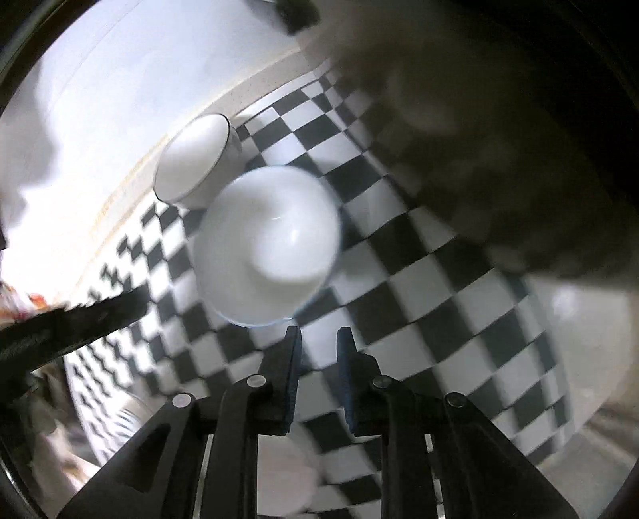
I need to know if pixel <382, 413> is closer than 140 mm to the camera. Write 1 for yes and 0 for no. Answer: 1
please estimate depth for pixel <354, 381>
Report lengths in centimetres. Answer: 7.9
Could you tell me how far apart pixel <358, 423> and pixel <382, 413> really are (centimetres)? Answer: 0.8
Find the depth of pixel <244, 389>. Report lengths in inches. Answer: 2.7
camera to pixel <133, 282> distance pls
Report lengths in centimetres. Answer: 24.1
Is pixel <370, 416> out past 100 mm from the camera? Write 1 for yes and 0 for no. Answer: 0
